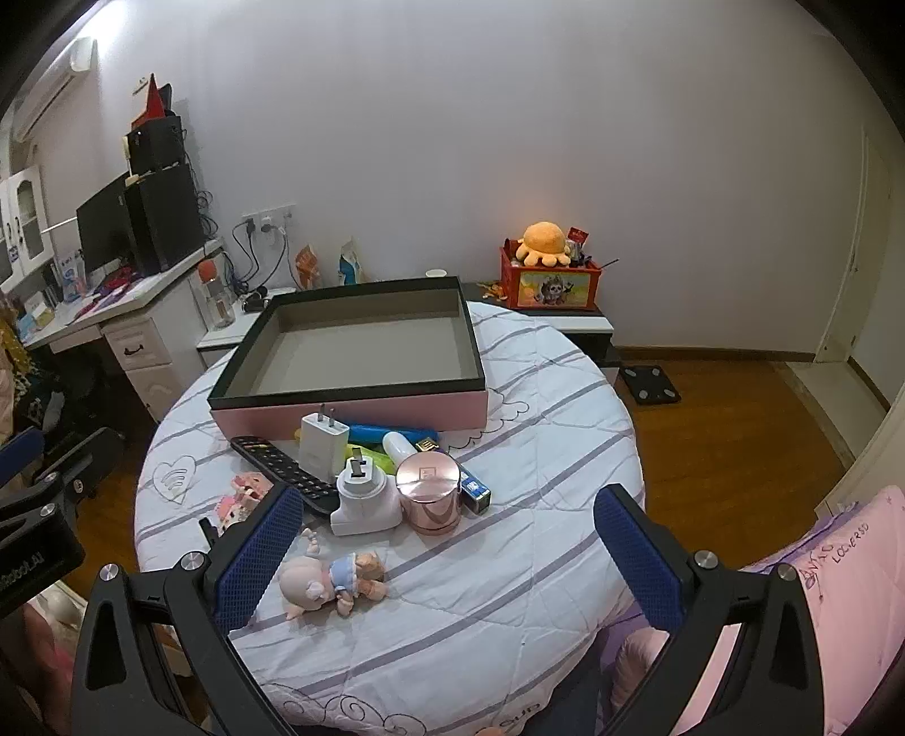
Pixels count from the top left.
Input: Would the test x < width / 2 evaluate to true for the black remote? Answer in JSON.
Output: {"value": "yes"}
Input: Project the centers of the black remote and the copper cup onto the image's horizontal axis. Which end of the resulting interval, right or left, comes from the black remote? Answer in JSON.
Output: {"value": "left"}
